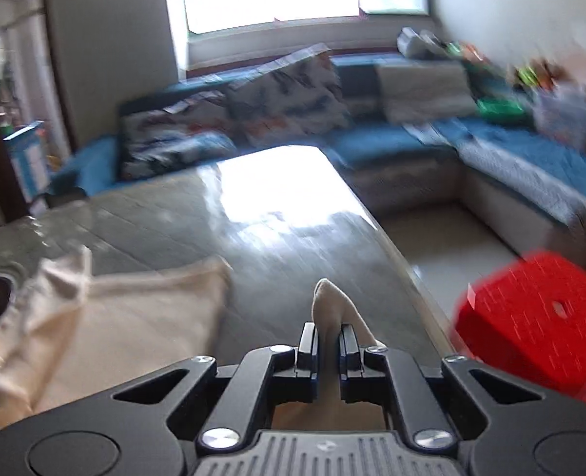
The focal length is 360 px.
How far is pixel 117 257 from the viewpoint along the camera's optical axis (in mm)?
425

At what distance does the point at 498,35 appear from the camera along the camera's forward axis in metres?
1.845

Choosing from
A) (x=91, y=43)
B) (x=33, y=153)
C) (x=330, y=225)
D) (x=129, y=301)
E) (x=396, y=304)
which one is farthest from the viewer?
(x=33, y=153)

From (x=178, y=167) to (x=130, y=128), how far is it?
1.494 ft

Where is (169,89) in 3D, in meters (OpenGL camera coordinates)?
(-0.719, 0.844, -1.875)

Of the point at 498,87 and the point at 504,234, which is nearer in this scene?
the point at 504,234

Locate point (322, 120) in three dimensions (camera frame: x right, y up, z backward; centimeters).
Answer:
(15.1, 63.3, -188.3)

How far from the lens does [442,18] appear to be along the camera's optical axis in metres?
2.391

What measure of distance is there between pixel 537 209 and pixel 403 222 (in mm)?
651

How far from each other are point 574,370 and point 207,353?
475 millimetres

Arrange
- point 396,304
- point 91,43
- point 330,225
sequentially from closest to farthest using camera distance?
point 396,304, point 330,225, point 91,43

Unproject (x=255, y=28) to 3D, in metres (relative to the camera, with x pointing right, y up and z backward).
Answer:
(-0.309, 1.550, -2.363)

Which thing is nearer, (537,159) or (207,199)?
(207,199)

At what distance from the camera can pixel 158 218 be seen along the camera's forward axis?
0.500 meters

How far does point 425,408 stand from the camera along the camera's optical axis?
0.063 m

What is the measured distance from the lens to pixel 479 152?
4.562ft

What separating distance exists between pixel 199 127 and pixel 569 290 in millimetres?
1798

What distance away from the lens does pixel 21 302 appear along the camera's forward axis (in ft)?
1.210

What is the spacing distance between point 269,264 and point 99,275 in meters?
0.216

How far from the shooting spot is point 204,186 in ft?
1.875

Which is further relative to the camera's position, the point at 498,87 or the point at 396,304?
the point at 498,87

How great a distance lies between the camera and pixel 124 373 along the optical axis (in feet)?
0.827

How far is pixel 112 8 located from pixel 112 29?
14.2 centimetres
